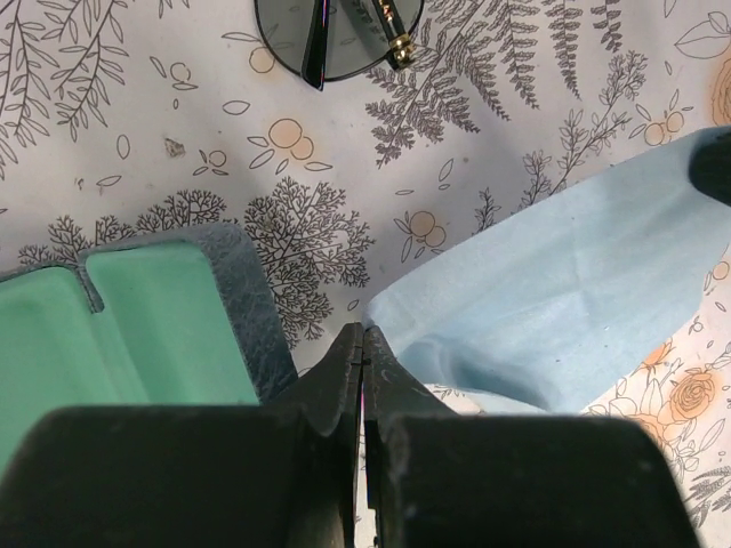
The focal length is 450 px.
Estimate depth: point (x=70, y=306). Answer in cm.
14.1 cm
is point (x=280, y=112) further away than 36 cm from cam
no
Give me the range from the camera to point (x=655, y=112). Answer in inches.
7.1 in
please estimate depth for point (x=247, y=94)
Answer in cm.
14.8 cm
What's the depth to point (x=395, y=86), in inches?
6.2 in
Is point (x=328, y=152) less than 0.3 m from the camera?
yes
